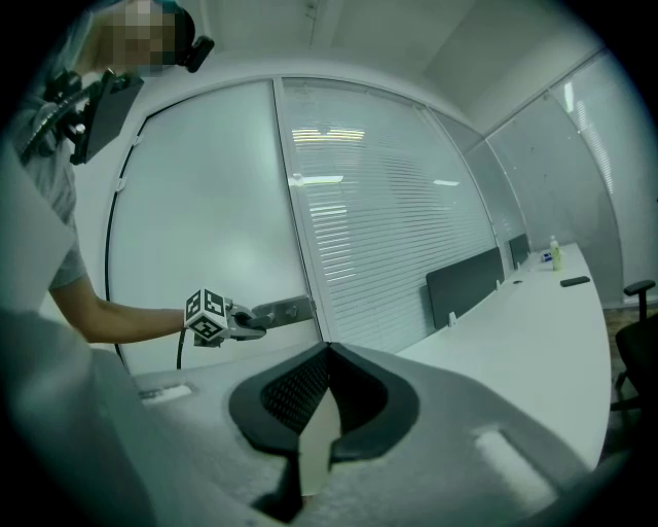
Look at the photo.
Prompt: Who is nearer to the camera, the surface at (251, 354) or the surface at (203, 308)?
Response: The surface at (203, 308).

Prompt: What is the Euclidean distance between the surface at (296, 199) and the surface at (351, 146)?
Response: Approx. 0.391m.

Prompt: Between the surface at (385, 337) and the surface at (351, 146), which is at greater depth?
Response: The surface at (351, 146).

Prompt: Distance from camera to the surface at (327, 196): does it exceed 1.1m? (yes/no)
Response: No.

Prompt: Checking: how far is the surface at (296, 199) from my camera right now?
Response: Approx. 0.502m.

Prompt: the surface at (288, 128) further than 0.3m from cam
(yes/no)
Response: Yes.

